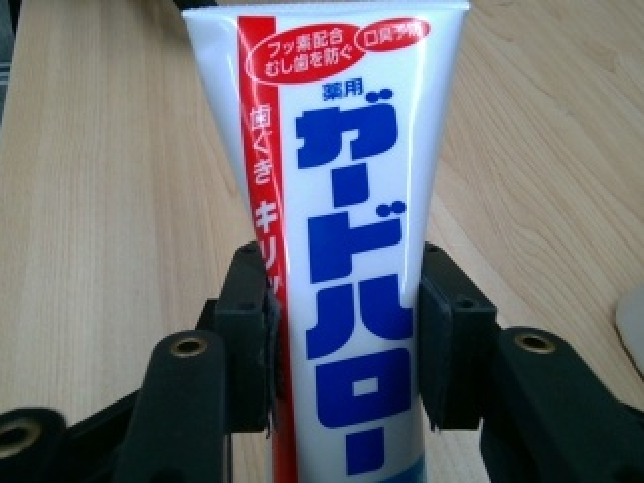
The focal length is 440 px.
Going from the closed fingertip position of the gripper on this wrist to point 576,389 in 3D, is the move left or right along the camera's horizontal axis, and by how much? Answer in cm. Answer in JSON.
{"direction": "right", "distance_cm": 3.1}

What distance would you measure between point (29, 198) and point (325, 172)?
208 millimetres

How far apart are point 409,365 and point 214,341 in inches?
1.53

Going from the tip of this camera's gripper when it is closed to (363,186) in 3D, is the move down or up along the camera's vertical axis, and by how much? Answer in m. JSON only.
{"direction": "up", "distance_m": 0.018}

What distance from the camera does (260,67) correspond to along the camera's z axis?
0.237ft

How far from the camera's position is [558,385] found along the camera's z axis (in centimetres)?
6.2

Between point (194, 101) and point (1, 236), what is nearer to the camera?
point (1, 236)

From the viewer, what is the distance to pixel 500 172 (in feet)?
0.88

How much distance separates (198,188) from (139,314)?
0.08 m

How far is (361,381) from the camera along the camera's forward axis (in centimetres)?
8.4

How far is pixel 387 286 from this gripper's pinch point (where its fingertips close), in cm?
3.2

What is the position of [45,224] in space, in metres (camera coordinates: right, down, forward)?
(-0.139, -0.009, 0.211)

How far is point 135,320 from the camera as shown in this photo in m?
0.19

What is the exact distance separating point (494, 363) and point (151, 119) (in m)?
0.24

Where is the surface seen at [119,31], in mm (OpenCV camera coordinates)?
(-141, -146, 295)

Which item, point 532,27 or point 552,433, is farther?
point 532,27

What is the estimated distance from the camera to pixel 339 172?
7.7 centimetres

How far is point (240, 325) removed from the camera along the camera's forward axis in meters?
0.07

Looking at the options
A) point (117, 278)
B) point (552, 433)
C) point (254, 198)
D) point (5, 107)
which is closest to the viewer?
point (552, 433)

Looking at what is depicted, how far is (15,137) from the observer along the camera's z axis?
9.34 inches

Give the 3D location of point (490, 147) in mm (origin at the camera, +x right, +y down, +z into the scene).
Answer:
(104, -58, 277)

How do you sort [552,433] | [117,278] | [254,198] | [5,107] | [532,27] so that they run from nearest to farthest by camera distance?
[552,433]
[254,198]
[117,278]
[5,107]
[532,27]

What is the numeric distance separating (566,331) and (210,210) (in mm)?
188

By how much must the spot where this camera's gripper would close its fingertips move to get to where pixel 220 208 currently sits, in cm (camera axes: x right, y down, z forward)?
(-5.7, -2.6, 11.6)

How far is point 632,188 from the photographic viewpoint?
0.27 m

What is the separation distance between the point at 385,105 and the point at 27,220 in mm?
209

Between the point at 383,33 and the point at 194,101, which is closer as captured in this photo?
the point at 383,33
